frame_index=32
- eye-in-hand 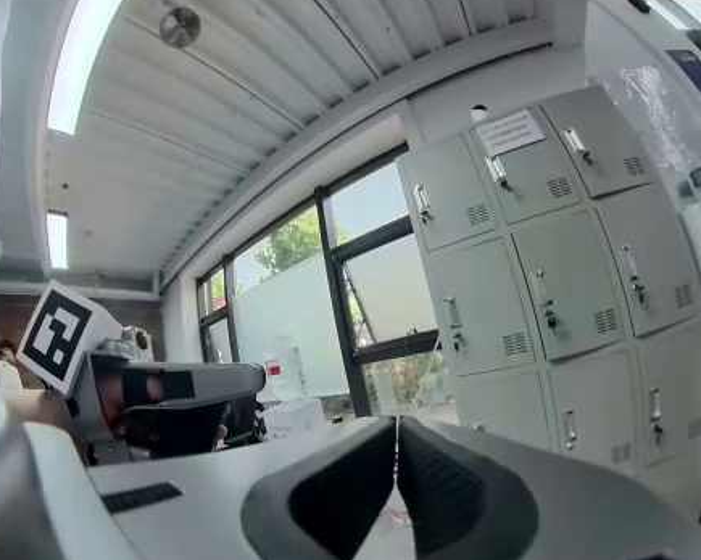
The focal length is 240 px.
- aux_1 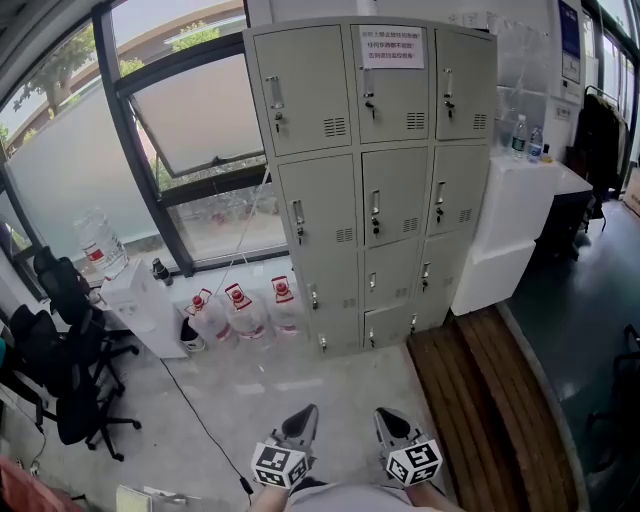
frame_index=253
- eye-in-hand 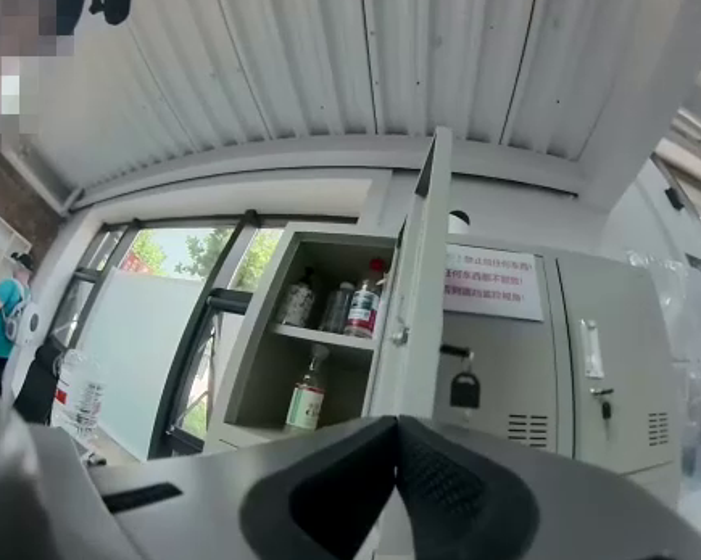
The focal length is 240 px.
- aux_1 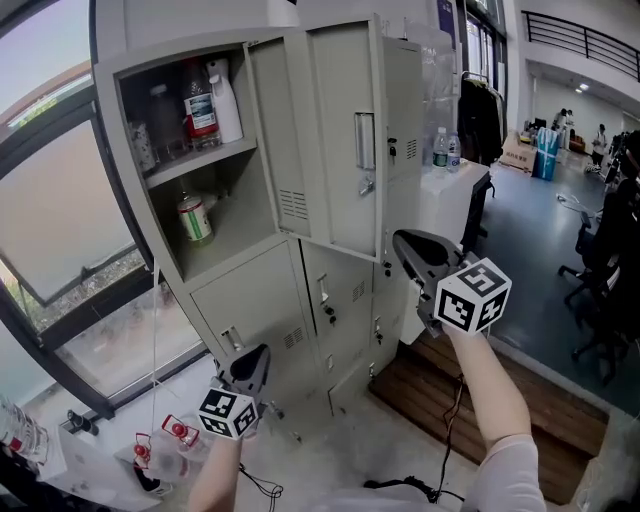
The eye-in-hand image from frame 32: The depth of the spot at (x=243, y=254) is 3.00 m.
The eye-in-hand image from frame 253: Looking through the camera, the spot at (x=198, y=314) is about 1.38 m away.
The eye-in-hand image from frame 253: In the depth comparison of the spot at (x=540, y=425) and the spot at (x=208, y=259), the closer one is the spot at (x=540, y=425).
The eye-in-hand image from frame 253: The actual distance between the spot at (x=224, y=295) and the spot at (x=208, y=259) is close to 0.51 m.
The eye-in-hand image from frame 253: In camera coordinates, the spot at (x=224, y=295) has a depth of 1.43 m.
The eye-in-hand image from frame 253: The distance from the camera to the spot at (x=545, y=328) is 0.33 m.
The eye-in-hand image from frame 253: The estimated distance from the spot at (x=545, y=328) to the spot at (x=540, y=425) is 0.17 m.
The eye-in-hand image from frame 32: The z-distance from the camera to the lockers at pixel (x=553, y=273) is 0.57 m.
